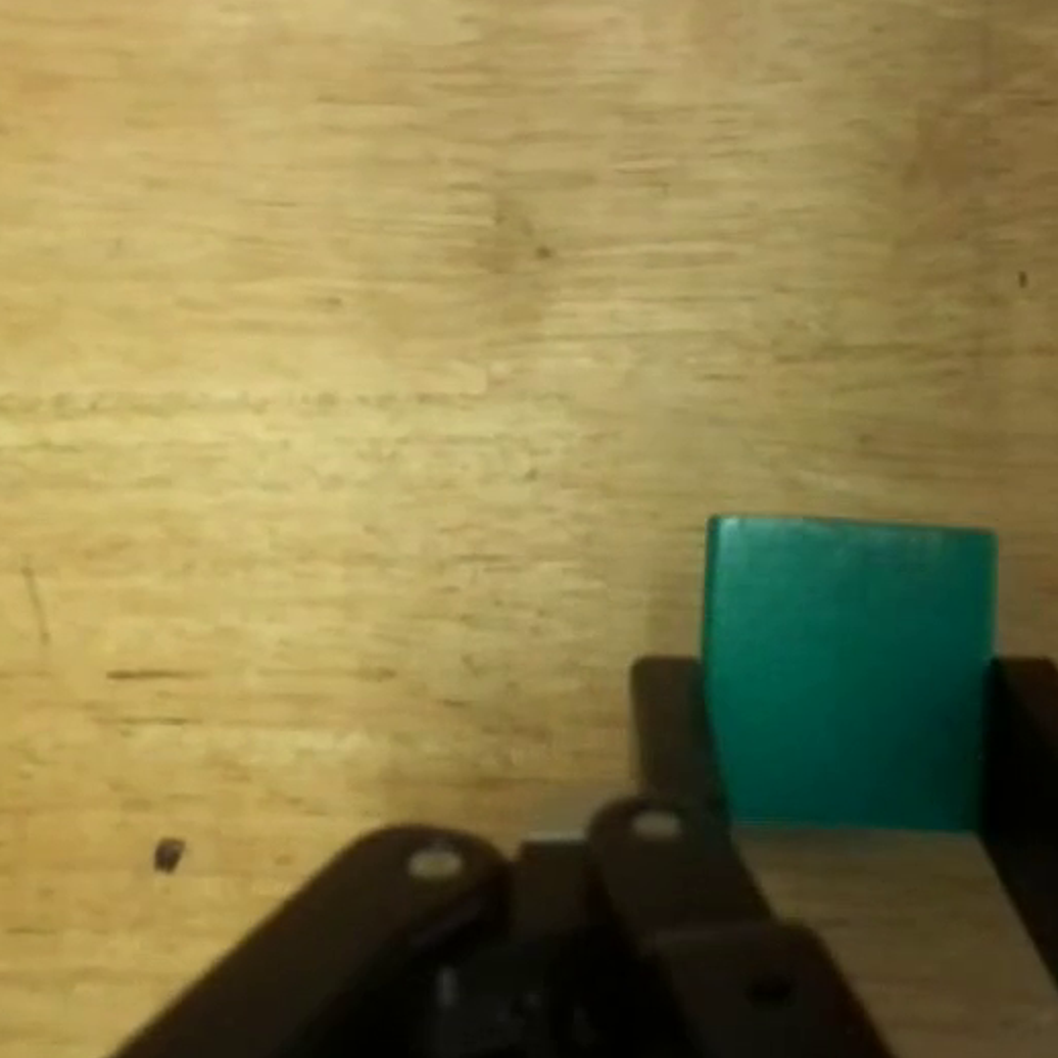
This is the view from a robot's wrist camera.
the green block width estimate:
3 cm
